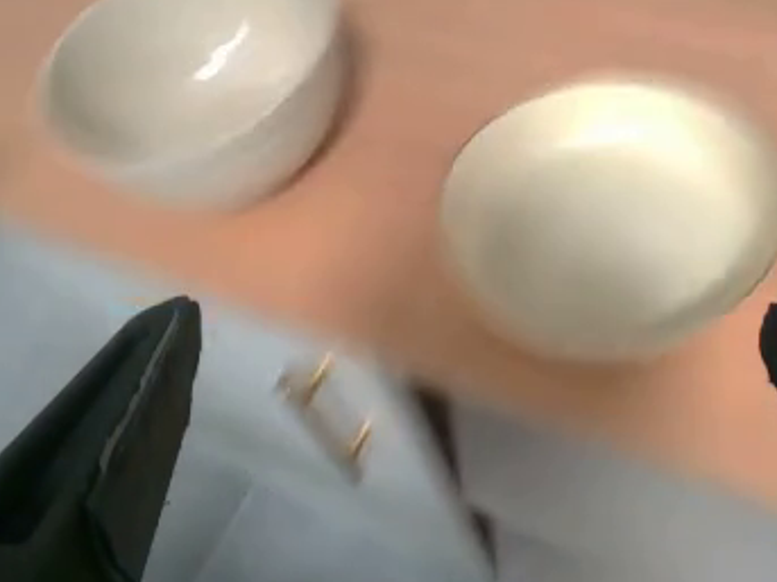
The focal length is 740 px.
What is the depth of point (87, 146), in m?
0.33
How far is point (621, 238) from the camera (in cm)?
31.8
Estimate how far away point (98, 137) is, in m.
0.34
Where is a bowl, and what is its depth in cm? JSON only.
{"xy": [191, 84], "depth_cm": 38.7}
